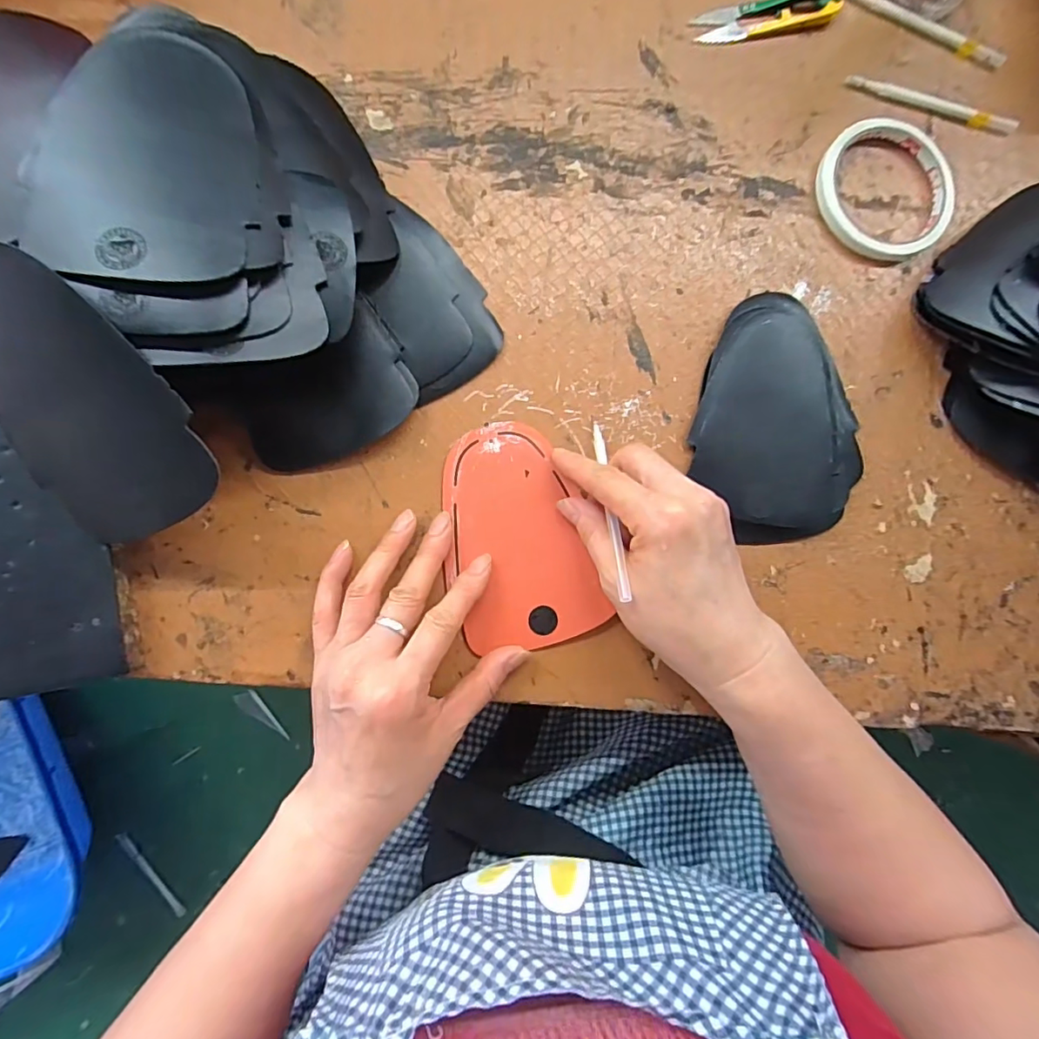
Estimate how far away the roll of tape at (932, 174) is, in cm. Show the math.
Edges: (884, 117), (884, 265)
Real span ≈ 9.7 cm
Span in pixels = 265 − 117 = 148 px
Focal length ≈ 530 px
Depth = focal length × real span / span in pixels = 530 × 9.7 / 148 = 34.7 cm
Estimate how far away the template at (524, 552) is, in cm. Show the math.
Edges: (478, 427), (552, 646)
Real span ≈ 13.8 cm
Span in pixels = √((552 − 478)² + (646 − 427)²) = 231 px
Depth = focal length × real span / span in pixels = 530 × 13.8 / 231 = 31.7 cm
